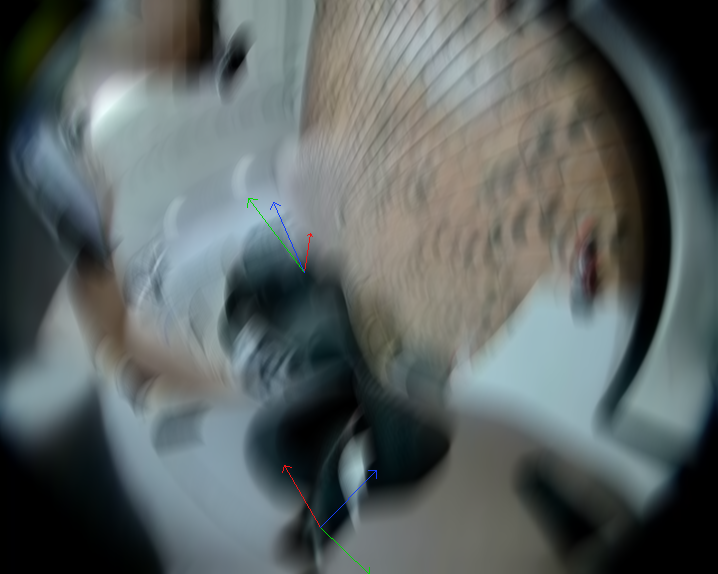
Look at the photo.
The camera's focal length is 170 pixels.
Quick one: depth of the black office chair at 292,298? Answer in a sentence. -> The black office chair at 292,298 sits 60.9 centimeters from the camera.
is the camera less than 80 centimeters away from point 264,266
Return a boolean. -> True
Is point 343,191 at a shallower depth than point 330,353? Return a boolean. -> False
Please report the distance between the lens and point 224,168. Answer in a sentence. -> Measured from the camera, point 224,168 is 148.0 centimeters away.
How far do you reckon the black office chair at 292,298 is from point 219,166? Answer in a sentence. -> The estimated distance from point 219,166 to the black office chair at 292,298 is 215.8 centimeters.
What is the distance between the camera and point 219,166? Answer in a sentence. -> Point 219,166 lies at roughly 140.2 centimeters from the camera.
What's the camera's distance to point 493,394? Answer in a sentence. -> In camera coordinates, point 493,394 has a depth of 18.9 centimeters.
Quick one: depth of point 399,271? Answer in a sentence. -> The camera's distance to point 399,271 comes out to 102.3 centimeters.
